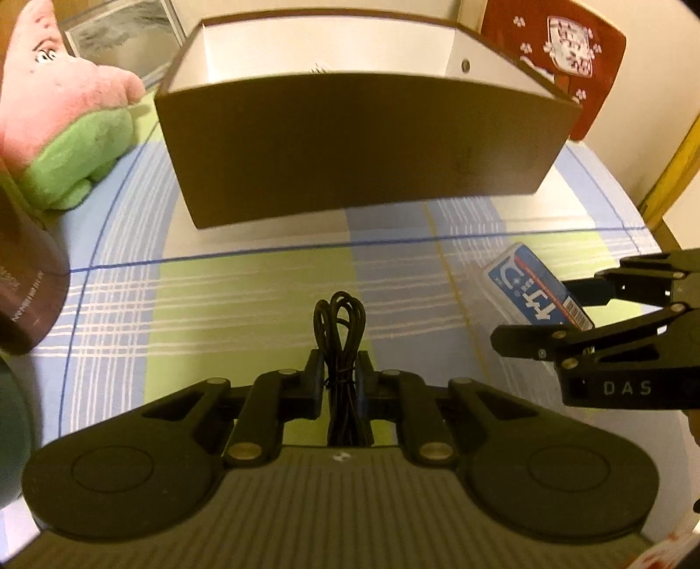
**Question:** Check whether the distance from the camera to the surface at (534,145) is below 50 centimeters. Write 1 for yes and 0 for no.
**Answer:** 1

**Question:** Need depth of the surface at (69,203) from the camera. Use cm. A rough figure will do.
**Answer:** Approximately 23 centimeters.

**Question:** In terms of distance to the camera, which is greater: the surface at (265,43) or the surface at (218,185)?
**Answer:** The surface at (265,43).

